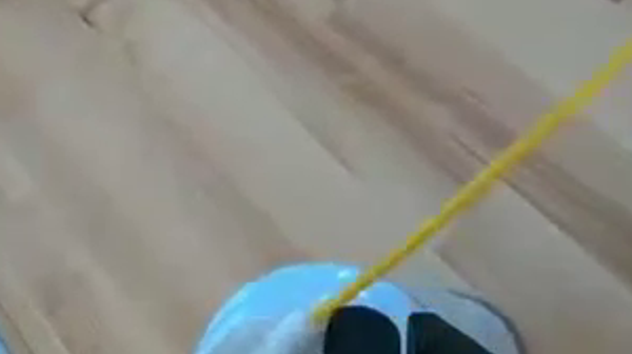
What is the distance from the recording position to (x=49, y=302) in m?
0.385

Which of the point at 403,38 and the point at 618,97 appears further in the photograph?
the point at 403,38

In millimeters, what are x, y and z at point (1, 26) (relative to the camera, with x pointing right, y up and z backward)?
(-198, 94, -446)

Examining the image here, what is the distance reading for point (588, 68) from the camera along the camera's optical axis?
0.301 m

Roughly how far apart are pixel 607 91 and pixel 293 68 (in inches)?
6.02

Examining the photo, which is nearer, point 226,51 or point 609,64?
point 609,64

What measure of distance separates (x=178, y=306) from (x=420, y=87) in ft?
0.543

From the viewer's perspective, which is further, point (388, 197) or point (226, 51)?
point (226, 51)

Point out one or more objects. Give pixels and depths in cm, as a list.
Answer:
- thin yellow straw (574,104): 29.6 cm

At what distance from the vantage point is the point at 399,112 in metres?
0.331

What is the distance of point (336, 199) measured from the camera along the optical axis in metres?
0.333

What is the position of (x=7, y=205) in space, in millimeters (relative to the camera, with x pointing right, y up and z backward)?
(-183, -18, -412)

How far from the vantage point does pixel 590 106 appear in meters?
0.297

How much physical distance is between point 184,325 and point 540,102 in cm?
20.6

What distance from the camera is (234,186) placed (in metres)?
0.356

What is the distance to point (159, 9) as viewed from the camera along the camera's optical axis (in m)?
0.400

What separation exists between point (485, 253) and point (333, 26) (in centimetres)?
14.0

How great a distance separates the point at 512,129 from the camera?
30.8 centimetres
